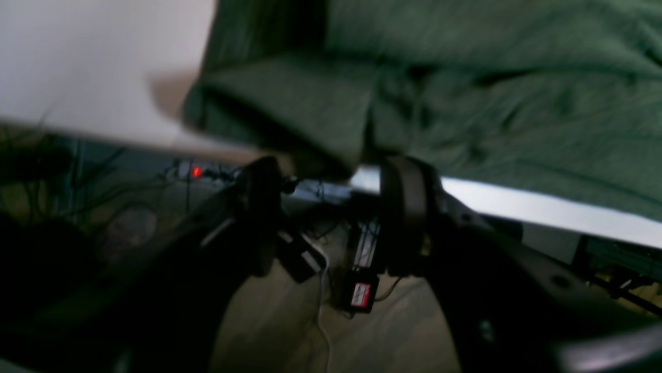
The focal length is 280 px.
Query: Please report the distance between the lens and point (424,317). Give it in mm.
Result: I'd estimate 1053 mm.
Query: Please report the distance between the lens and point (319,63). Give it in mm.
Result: I'd estimate 101 mm.
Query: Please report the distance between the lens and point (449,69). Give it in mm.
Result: I'd estimate 119 mm.
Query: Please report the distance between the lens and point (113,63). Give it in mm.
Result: I'd estimate 103 mm.
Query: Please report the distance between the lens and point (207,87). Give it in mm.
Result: I'd estimate 96 mm.
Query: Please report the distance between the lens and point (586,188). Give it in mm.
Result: I'd estimate 159 mm.
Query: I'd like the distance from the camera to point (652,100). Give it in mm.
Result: About 138 mm from the camera.
